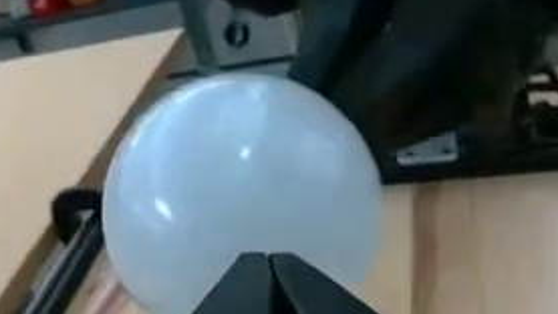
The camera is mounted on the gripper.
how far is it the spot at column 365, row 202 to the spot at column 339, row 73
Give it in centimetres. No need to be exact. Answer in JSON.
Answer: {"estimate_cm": 6}
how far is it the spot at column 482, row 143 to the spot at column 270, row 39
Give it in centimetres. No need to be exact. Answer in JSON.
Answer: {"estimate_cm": 245}
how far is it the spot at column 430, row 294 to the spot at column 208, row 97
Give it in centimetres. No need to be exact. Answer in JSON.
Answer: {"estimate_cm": 38}
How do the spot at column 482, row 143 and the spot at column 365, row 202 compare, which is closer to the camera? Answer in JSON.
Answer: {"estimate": "spot at column 365, row 202"}
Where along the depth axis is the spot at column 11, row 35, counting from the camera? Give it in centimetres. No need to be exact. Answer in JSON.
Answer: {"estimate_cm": 273}
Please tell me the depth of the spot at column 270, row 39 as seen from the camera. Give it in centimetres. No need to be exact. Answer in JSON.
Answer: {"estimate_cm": 296}
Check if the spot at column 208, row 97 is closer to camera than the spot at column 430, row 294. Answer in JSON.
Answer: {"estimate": true}
